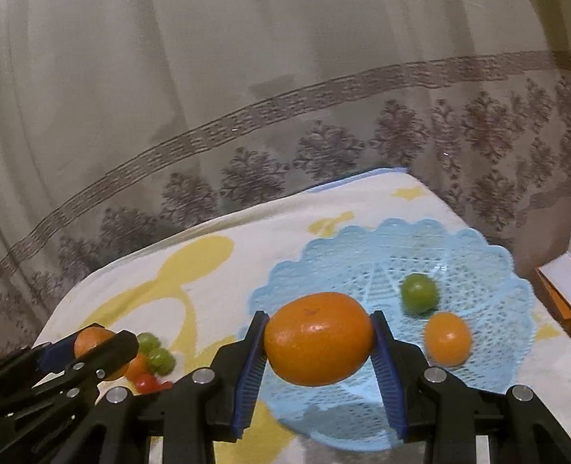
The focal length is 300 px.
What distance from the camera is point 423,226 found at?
259mm

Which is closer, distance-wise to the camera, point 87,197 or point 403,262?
point 403,262

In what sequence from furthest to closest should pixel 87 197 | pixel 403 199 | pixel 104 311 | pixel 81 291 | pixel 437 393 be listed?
pixel 87 197 → pixel 81 291 → pixel 104 311 → pixel 403 199 → pixel 437 393

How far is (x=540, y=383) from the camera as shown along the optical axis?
0.131 metres

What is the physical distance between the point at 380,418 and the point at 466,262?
0.150 m

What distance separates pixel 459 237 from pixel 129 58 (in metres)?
0.613

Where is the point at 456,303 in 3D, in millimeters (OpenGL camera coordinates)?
(144, -60, -218)

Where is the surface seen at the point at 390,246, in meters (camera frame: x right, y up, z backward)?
(0.102, -0.013, -0.278)

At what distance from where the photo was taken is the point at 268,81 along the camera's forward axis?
1.639 ft

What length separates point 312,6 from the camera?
0.428 meters

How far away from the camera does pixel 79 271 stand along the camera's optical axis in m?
0.666

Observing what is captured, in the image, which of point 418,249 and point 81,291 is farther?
point 81,291

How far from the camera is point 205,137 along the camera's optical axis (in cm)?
54.3

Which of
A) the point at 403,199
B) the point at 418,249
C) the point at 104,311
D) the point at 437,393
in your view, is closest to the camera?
the point at 437,393

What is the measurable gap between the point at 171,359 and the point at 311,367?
0.255 m

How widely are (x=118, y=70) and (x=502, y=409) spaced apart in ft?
2.205

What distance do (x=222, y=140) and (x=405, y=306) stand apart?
1.477ft

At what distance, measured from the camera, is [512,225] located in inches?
20.47

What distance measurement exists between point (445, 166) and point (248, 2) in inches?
18.60

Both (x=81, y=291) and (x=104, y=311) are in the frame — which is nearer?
(x=104, y=311)

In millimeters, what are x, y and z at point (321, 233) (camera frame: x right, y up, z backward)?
(46, -2, -387)

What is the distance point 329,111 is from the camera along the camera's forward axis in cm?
52.7

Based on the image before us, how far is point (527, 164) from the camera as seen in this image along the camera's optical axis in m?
0.552
